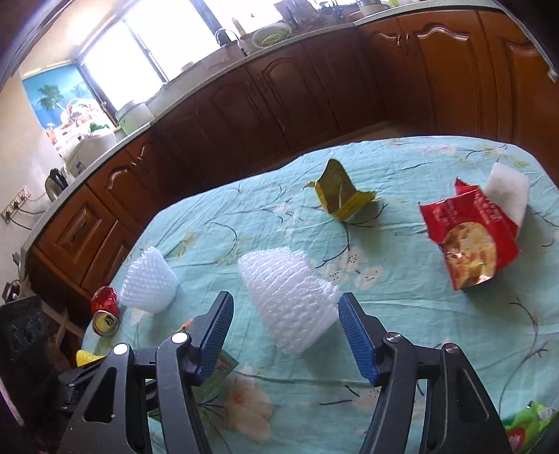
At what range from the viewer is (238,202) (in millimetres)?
335

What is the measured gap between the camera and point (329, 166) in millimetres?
189

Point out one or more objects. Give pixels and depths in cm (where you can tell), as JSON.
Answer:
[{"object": "yellow wrapper", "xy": [340, 192], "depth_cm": 18.3}, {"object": "smaller foam net", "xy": [149, 283]}, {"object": "crushed red can", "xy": [104, 310]}, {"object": "torn red snack bag", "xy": [468, 234], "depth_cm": 10.8}]

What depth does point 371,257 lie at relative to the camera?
173 millimetres

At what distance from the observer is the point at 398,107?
936 millimetres

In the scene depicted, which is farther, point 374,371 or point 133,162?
point 133,162

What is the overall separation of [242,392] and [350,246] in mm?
158

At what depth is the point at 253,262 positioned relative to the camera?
162mm

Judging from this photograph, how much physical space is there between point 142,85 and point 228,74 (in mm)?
1066

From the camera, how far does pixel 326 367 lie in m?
0.13

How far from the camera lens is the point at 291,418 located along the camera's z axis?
0.11 metres

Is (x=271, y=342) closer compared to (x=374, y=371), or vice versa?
(x=374, y=371)

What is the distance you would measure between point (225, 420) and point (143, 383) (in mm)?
108

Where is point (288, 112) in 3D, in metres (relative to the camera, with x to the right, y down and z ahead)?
(0.026, -0.757, 1.128)

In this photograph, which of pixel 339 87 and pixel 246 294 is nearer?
pixel 246 294

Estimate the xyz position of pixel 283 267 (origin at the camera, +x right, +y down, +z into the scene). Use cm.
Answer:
(0.0, 1.9, 14.8)

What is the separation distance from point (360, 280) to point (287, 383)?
0.10 meters

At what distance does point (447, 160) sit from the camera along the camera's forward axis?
0.648 feet
